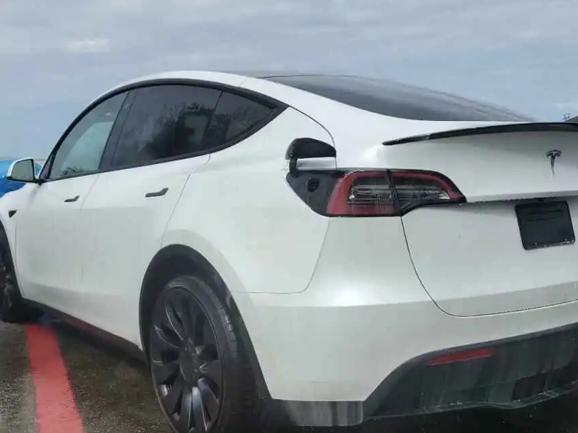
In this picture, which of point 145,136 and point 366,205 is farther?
point 145,136

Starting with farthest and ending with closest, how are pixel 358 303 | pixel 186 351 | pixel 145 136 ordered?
pixel 145 136
pixel 186 351
pixel 358 303

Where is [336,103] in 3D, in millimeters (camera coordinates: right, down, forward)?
(175, -415, 2766)

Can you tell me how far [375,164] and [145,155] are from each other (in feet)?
5.07

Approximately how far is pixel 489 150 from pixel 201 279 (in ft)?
3.83

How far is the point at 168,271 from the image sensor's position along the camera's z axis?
10.2 feet

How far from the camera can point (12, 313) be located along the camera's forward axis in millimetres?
5408

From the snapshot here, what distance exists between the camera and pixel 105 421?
3439mm

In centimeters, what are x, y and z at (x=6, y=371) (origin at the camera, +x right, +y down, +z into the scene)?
(-165, 90, 431)

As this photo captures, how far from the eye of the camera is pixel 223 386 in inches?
106

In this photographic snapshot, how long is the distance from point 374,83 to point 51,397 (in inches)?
89.1

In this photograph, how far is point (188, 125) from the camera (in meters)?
3.37

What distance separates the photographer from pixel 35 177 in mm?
4850

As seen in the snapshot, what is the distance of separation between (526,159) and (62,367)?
2.99 meters

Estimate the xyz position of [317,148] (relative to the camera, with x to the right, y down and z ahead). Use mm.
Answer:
(96, -231, 2550)

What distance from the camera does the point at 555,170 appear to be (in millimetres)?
2740

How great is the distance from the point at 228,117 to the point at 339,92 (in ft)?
1.56

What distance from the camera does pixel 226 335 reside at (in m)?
2.69

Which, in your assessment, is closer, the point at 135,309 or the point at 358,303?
the point at 358,303

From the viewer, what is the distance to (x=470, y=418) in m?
3.35

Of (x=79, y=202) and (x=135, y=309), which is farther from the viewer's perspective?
(x=79, y=202)

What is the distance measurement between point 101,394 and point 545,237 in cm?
238

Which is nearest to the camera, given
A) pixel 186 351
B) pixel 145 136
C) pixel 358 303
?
pixel 358 303
